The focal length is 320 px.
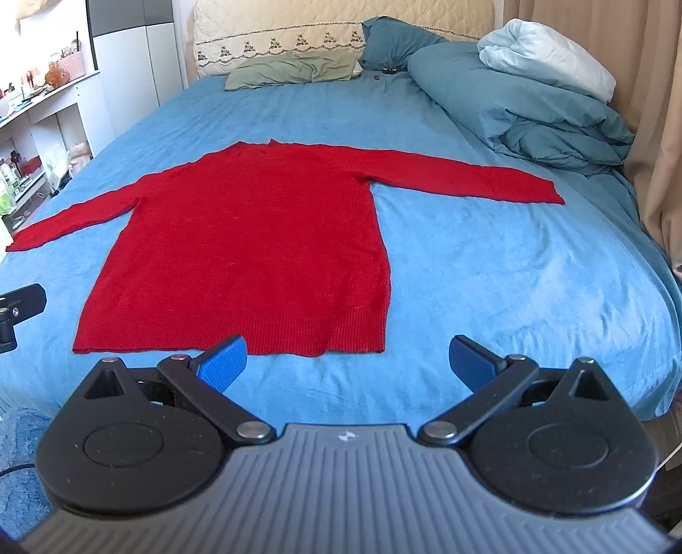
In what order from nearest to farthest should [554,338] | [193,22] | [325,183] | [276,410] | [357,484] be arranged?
1. [357,484]
2. [276,410]
3. [554,338]
4. [325,183]
5. [193,22]

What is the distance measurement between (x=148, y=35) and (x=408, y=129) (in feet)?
5.145

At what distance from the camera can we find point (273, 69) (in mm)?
1249

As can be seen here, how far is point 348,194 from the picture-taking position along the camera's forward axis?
0.522 metres

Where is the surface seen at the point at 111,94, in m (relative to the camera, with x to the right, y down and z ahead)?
(-1.043, -0.775, 0.939)

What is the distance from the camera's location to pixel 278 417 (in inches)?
10.42

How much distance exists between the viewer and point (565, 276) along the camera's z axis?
1.286 feet

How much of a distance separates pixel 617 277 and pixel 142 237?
2.625 feet

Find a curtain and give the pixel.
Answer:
[657, 141]

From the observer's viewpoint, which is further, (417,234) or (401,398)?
(417,234)

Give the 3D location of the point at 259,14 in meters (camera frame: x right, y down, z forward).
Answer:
(-0.502, -1.452, 1.308)

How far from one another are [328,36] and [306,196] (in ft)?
4.851

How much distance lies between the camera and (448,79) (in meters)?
0.807

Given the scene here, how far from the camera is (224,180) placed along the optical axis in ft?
1.891

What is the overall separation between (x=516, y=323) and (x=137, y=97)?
70.19 inches

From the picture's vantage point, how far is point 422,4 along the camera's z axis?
127.0cm

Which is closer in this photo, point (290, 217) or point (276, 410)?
point (276, 410)

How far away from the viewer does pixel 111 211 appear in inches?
20.33
